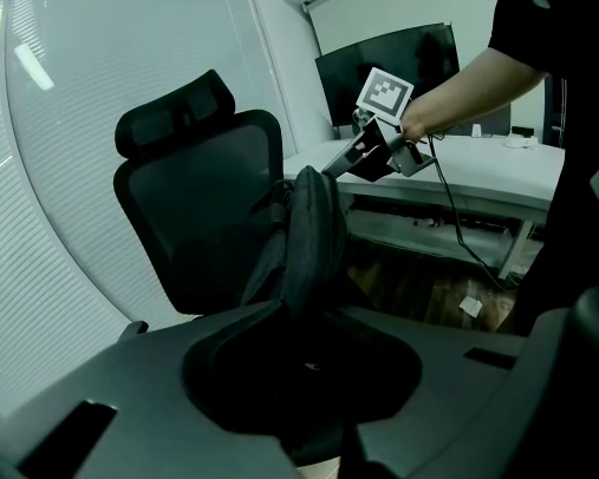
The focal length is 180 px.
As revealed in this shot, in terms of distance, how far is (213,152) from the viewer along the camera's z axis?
16.63 inches

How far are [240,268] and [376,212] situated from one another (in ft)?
4.15

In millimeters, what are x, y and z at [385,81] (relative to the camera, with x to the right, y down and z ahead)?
(128, -224, 185)

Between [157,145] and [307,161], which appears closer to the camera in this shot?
[157,145]

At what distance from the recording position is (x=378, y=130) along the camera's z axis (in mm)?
221

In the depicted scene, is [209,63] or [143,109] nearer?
[143,109]

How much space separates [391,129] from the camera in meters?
0.21

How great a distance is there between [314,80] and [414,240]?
1.37 meters

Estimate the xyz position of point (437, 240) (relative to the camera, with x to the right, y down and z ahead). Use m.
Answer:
(1.012, 0.030, 1.135)

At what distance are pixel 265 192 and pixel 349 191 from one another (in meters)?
0.28

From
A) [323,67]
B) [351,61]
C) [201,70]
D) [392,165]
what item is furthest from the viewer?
[323,67]

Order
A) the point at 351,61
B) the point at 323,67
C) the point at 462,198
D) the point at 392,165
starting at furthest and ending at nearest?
1. the point at 323,67
2. the point at 351,61
3. the point at 462,198
4. the point at 392,165

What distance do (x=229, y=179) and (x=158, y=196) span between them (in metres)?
0.23

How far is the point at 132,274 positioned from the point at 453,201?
1.08 meters

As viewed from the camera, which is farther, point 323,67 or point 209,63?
point 323,67

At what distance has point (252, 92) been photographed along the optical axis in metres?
0.71

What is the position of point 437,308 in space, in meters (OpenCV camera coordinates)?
(0.769, 0.409, 0.849)

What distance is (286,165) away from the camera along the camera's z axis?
81.9cm

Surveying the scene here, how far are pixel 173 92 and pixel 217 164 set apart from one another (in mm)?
272

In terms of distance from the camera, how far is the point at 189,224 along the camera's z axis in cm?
48.1

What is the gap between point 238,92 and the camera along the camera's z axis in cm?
66.4

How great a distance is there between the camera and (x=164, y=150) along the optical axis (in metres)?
0.40

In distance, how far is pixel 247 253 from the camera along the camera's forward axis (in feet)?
1.73
